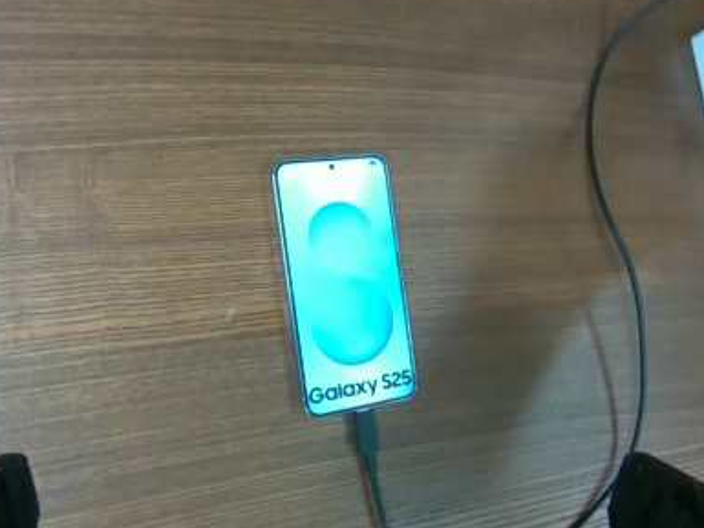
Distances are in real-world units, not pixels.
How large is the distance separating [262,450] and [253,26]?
0.24 meters

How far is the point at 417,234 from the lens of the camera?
1.226 feet

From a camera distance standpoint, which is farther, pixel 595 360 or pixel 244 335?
pixel 595 360

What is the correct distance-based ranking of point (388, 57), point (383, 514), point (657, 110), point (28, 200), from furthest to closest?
point (657, 110) > point (388, 57) > point (383, 514) > point (28, 200)

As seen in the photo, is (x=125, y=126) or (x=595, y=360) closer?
(x=125, y=126)

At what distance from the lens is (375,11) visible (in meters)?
0.37

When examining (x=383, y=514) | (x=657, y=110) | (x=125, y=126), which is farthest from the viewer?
(x=657, y=110)

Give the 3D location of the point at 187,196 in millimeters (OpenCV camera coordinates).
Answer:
(-90, -37, 322)

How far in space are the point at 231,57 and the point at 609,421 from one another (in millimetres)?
349

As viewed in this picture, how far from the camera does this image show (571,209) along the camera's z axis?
1.380ft

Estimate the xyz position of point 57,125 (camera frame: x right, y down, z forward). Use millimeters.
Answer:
(-152, -72, 300)

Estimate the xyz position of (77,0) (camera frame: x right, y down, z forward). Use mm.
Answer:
(-145, -139, 309)

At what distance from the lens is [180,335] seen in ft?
1.03

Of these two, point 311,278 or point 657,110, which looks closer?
point 311,278

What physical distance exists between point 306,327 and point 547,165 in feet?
0.68

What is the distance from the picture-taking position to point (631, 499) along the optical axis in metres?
0.09

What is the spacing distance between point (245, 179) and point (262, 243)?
0.04 metres

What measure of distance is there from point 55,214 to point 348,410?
190 mm

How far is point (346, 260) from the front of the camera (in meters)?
0.35

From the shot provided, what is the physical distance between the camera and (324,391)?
0.34 metres

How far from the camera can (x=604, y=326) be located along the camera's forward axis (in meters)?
0.42

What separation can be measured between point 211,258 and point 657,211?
33.3 centimetres

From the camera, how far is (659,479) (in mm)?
86
